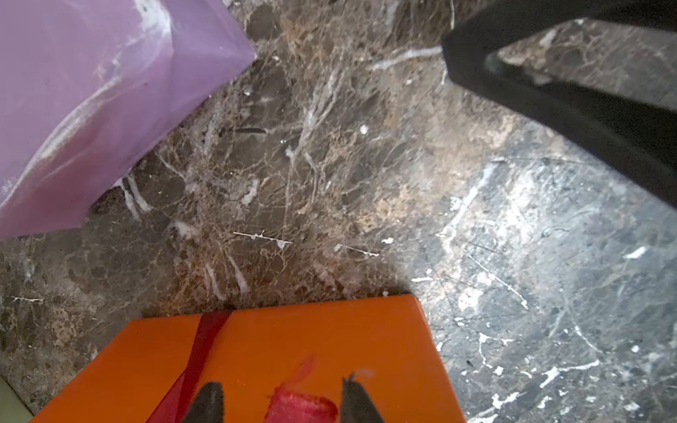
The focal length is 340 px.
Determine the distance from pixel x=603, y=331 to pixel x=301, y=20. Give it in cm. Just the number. 21.4
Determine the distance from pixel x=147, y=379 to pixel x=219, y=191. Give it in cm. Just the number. 9.4
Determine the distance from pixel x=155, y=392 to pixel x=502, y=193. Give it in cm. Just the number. 18.4
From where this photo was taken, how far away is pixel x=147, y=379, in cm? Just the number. 14.7
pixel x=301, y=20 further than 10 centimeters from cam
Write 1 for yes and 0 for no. 1
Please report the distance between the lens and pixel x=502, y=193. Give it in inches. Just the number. 7.3
